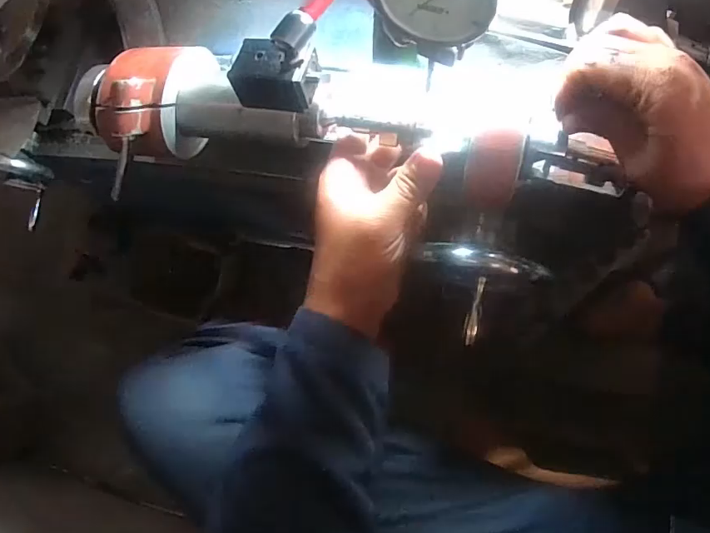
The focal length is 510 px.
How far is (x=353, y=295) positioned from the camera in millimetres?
320

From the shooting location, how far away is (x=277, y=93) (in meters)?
0.29

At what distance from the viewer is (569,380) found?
2.298 ft

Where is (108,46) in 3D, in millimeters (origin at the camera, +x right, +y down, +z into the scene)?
(-315, -273, 543)

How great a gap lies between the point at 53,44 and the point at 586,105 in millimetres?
596

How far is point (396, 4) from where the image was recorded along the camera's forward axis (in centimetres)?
21.9

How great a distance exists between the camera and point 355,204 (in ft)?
1.04

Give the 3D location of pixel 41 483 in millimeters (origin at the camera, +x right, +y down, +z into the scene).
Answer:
(-781, 479, 983)

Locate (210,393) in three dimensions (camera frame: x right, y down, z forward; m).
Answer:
(-0.115, 0.096, 0.382)

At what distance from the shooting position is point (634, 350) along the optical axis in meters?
0.64

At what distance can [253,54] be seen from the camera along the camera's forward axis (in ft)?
0.92

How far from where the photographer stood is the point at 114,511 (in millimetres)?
929

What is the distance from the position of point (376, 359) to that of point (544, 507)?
195mm

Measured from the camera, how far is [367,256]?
0.31m
